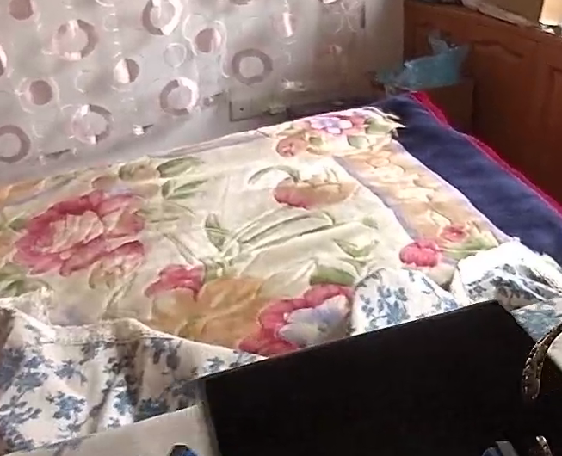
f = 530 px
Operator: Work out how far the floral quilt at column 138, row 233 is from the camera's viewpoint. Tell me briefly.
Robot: About 96.0 centimeters from the camera.
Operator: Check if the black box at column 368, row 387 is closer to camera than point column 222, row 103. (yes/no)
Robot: Yes.
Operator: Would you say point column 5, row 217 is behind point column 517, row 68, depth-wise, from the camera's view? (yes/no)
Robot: No.
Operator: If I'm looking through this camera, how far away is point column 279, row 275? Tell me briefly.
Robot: 80.2 centimeters from the camera.
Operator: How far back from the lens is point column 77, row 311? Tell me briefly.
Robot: Roughly 77.3 centimeters.
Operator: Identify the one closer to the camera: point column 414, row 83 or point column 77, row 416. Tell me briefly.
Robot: Point column 77, row 416, by the look of it.
